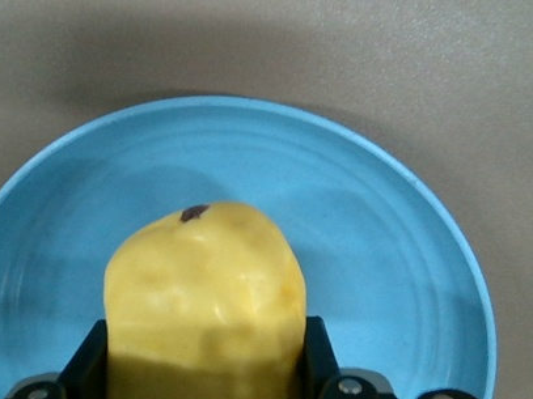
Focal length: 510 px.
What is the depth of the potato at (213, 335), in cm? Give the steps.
Real size ≈ 5.2 cm
Edges: (108, 337), (304, 335)
Size in the image = √((304 − 108)² + (337 − 335)²) = 196 px
Depth = focal length × real size ÷ size in the image = 510 × 5.2 ÷ 196 = 13.5 cm
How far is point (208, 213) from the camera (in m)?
0.14
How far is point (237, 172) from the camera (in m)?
0.18
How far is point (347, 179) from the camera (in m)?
0.17
